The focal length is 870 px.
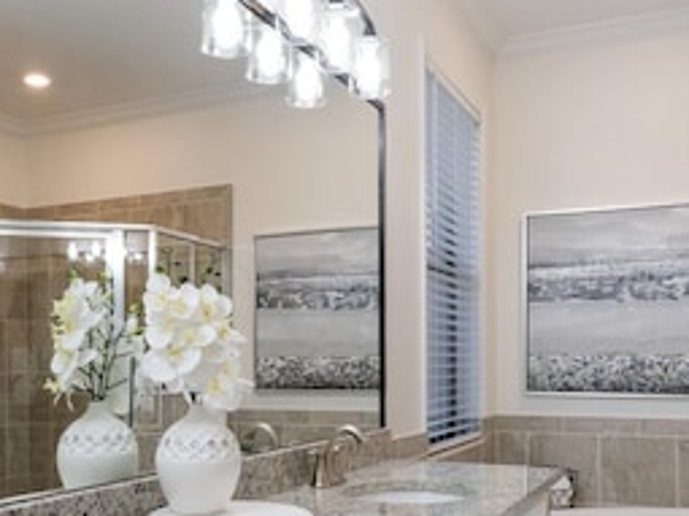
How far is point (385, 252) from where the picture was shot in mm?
2643

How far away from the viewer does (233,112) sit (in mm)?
1959

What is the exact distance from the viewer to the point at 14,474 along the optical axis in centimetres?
124

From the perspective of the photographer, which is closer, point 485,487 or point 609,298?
point 485,487

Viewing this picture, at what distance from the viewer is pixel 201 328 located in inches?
58.3

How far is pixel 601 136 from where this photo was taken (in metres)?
3.93

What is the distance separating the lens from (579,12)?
3826 mm

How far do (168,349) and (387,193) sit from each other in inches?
53.5

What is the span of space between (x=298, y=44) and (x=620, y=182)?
209 cm

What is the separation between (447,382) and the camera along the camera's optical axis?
3.31m

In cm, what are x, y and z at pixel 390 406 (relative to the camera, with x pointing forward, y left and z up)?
(261, -13, -45)

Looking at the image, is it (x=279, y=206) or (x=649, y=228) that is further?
(x=649, y=228)

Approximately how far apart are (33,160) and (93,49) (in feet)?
0.87

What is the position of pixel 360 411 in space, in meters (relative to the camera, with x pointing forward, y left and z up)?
(2.40, -0.04, -0.43)

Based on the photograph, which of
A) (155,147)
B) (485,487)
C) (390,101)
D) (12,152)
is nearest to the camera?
(12,152)

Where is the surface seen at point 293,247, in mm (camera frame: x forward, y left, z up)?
(2149, 130, 21)

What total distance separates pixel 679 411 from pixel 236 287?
8.02 feet

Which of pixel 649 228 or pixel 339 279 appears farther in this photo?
pixel 649 228

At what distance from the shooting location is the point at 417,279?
2.96m

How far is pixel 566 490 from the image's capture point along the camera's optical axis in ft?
11.5

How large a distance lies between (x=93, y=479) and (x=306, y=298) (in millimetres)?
882

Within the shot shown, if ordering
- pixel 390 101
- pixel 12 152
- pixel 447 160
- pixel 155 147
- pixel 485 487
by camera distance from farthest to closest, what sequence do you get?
1. pixel 447 160
2. pixel 390 101
3. pixel 485 487
4. pixel 155 147
5. pixel 12 152

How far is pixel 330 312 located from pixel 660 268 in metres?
1.97
